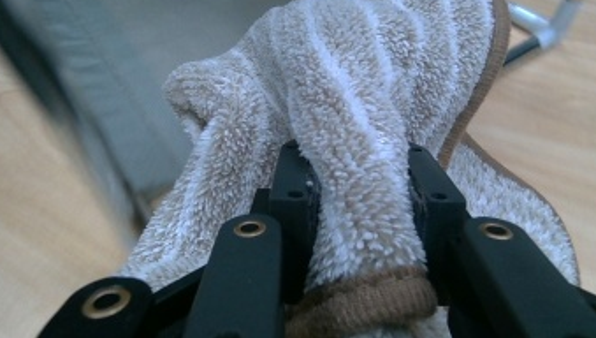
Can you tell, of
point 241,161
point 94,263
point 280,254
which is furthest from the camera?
point 94,263

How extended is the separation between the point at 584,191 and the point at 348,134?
13.9 cm

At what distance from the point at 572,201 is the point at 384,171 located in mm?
127

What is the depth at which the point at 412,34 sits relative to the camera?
11.9cm

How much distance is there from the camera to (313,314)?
0.243 feet

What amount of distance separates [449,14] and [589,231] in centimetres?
10.8

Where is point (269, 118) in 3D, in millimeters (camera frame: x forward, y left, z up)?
(121, 9, 16)

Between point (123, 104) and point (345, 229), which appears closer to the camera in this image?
point (345, 229)

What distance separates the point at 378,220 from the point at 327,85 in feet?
0.137

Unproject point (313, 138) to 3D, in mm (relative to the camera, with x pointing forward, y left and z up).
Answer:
(94, -4, 8)

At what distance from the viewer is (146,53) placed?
0.705ft

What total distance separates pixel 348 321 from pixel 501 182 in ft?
0.323

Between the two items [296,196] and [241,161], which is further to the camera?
[241,161]

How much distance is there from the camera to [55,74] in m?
0.203

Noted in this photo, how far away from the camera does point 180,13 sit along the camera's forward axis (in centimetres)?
24.0

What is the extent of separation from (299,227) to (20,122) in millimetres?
168

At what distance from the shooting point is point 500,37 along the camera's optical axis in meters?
0.126

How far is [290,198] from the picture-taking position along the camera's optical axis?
81 millimetres

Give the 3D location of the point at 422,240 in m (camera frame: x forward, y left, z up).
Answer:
(0.077, -0.026, -0.015)

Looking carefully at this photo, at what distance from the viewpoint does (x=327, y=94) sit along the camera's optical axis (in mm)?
99

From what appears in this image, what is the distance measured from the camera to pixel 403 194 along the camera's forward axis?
8.4 centimetres

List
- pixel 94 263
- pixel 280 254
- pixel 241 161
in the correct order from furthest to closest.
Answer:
pixel 94 263, pixel 241 161, pixel 280 254

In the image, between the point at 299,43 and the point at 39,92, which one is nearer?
the point at 299,43
